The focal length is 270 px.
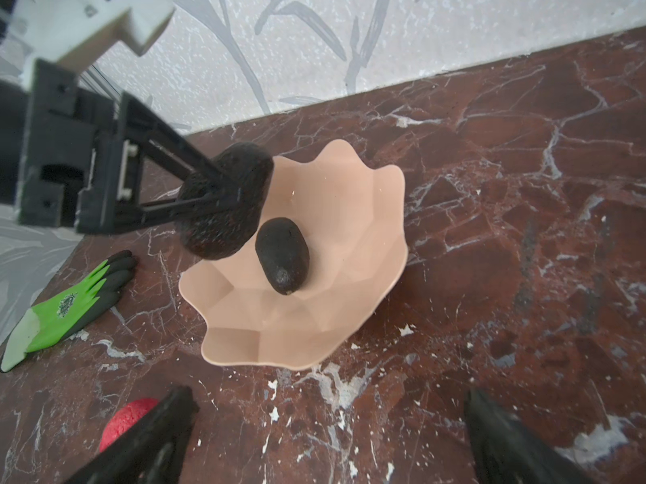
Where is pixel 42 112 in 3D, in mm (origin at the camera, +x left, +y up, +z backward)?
(115, 50, -112)

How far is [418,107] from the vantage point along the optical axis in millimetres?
415

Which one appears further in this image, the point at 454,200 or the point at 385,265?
the point at 454,200

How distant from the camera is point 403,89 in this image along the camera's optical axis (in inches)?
17.85

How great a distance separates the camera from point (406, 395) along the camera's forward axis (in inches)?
8.82

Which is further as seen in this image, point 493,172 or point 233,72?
point 233,72

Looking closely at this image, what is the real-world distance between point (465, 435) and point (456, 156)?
0.28 meters

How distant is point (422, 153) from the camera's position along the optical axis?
361mm

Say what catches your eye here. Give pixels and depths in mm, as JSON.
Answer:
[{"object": "green glove", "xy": [72, 301], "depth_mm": 452}, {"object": "peach fruit bowl", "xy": [324, 301], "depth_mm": 283}]

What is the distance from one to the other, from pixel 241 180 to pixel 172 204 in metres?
0.05

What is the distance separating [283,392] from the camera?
0.26 metres

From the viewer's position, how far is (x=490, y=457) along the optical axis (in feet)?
0.26

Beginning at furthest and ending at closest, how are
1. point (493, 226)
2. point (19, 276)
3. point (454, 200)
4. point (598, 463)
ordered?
1. point (19, 276)
2. point (454, 200)
3. point (493, 226)
4. point (598, 463)

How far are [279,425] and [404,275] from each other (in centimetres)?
17.8

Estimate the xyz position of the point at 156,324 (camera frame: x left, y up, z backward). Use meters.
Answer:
(0.229, -0.107, -0.377)

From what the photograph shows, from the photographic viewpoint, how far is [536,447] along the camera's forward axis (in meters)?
0.07

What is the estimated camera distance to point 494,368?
8.33 inches

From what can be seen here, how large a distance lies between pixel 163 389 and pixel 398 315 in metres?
0.28
